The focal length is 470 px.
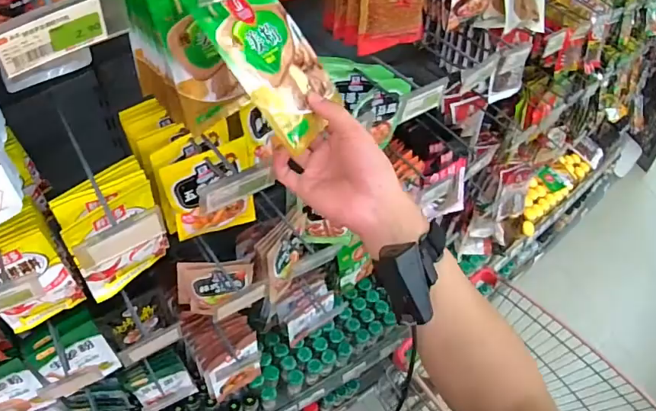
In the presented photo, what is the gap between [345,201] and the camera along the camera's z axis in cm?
41.9

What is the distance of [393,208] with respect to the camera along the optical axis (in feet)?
1.37

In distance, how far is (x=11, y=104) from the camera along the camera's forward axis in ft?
1.79

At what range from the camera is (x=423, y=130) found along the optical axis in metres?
1.00

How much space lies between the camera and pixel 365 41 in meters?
0.63

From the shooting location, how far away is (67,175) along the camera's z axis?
0.69 m

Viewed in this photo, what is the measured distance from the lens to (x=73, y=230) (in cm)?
47.4

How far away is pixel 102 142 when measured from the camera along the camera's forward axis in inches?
28.98

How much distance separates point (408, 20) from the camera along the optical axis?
0.63 meters
